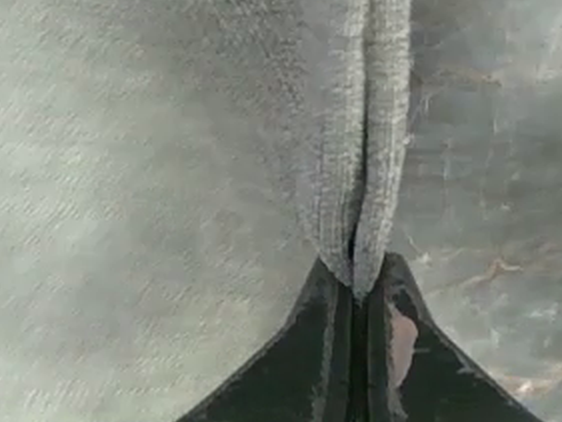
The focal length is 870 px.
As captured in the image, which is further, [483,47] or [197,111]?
[483,47]

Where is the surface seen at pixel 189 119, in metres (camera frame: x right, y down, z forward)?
(-0.028, -0.029, 0.270)

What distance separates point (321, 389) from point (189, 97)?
0.616 ft

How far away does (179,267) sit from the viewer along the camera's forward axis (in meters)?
0.29

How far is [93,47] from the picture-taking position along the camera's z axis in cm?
26.6

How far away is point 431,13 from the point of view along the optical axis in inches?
11.61

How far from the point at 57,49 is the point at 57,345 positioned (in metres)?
0.10

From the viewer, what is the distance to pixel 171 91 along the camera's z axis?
0.878 ft

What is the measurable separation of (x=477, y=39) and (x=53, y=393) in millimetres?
192

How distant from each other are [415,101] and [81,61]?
11.9 centimetres

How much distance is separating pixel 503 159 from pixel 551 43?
0.05m

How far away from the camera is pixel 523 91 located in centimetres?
32.1

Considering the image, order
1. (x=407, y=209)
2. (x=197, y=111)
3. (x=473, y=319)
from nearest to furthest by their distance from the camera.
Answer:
1. (x=197, y=111)
2. (x=407, y=209)
3. (x=473, y=319)

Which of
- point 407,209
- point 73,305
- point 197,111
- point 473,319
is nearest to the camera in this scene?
point 197,111

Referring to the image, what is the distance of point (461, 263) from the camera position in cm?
36.3

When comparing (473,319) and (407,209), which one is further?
(473,319)

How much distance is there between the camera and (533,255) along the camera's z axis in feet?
1.21

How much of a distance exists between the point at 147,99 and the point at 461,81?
116 millimetres

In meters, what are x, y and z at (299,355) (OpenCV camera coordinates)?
(0.002, 0.016, 0.098)

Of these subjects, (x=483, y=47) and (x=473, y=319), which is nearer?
(x=483, y=47)

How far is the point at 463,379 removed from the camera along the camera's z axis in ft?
0.29

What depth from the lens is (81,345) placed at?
0.989 feet

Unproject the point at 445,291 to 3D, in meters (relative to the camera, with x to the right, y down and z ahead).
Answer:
(0.071, 0.034, 0.370)
